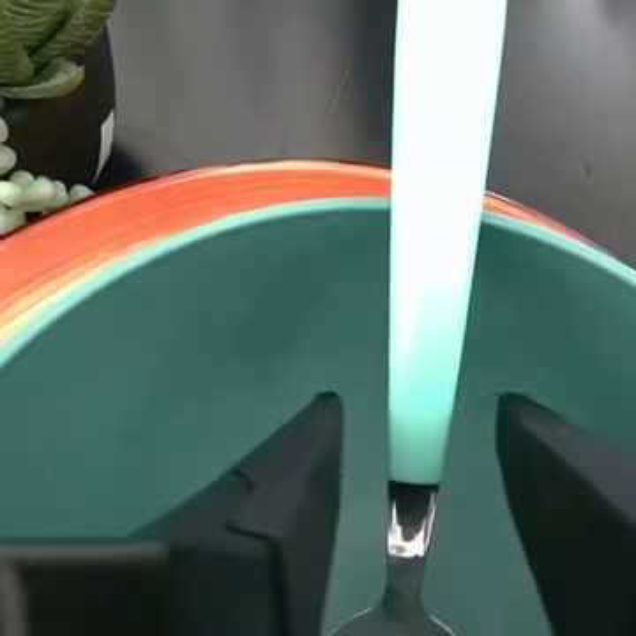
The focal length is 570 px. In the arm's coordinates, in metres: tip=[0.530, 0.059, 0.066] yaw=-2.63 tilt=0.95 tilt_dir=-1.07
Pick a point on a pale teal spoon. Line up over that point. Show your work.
Pale teal spoon: at (442, 211)
Going straight down, the gripper lands at: (424, 422)
Error right in the image: about 0.000 m
Error up in the image: about 0.017 m
Image right, in the arm's axes = (cos(yaw), sin(yaw)) = (cos(-2.63), sin(-2.63)) = (-0.872, -0.490)
Image up, in the arm's axes = (-sin(yaw), cos(yaw)) = (0.490, -0.872)
Move = error right * image right + error up * image up = 0.000 * (-0.872, -0.490) + 0.017 * (0.490, -0.872) = (0.008, -0.015) m
Goal = tip + move = (0.530, 0.059) + (0.008, -0.015) = (0.538, 0.044) m
Length of the move = sqrt(0.008^2 + (-0.015)^2) = 0.017 m
Lined up already (within 0.02 m)? 0.017 < 0.02, so yes
